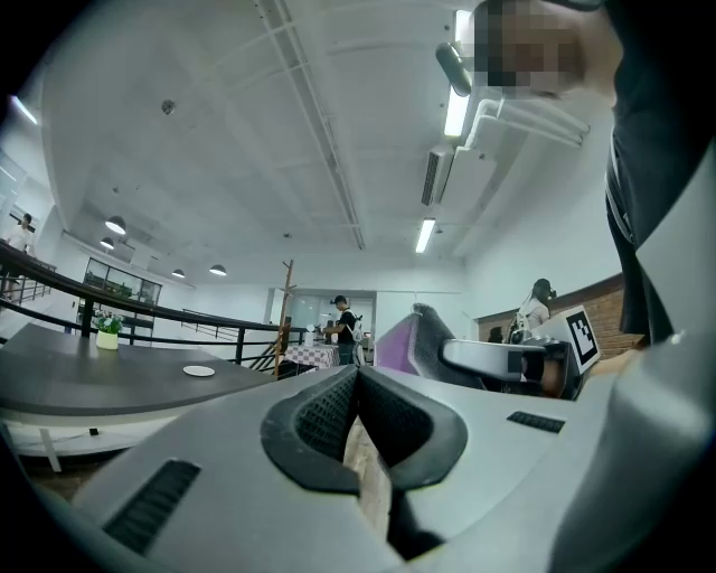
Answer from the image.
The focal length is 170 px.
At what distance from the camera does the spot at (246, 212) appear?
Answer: 372.2cm
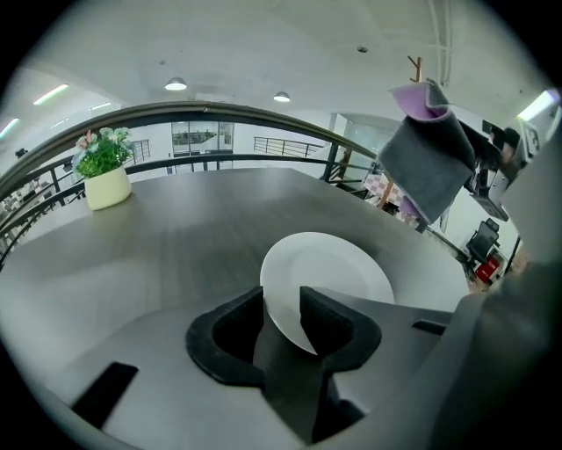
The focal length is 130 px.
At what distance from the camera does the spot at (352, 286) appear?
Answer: 12.8cm
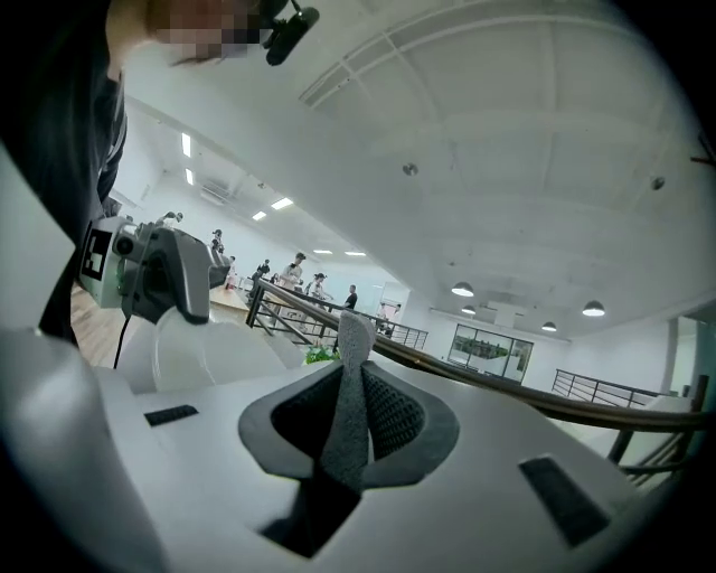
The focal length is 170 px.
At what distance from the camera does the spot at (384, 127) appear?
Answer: 197.6cm
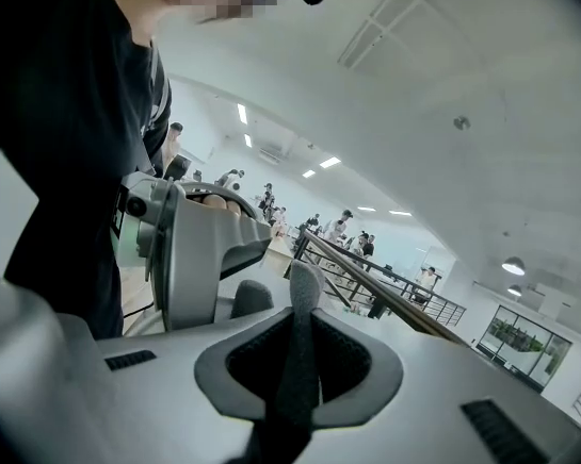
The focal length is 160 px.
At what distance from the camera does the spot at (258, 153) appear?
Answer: 628.3cm
